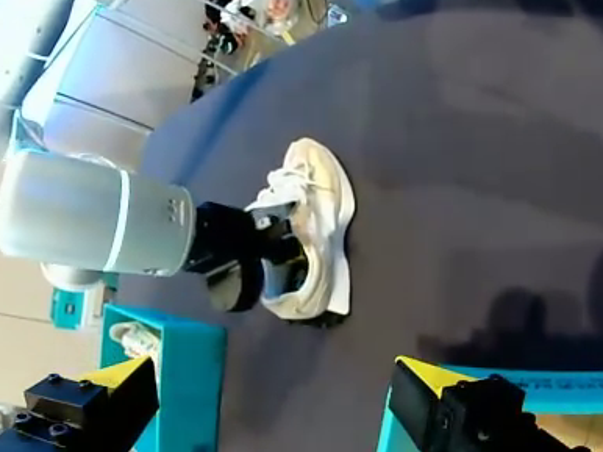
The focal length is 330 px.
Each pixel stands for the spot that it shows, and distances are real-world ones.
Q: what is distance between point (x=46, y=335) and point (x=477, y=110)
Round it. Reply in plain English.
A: The actual distance between point (x=46, y=335) and point (x=477, y=110) is close to 272 cm.
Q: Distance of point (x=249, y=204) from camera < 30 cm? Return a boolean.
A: false
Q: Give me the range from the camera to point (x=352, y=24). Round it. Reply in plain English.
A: The distance between the camera and point (x=352, y=24) comes out to 59 cm.
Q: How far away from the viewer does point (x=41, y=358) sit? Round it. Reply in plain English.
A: From the viewpoint of this photo, point (x=41, y=358) is 176 cm away.
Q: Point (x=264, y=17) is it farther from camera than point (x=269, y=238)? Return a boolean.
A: true
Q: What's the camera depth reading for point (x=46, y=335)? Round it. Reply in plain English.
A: The image puts point (x=46, y=335) at a depth of 180 cm.
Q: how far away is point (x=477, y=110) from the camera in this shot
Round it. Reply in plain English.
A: Point (x=477, y=110) has a depth from the camera of 40 cm.
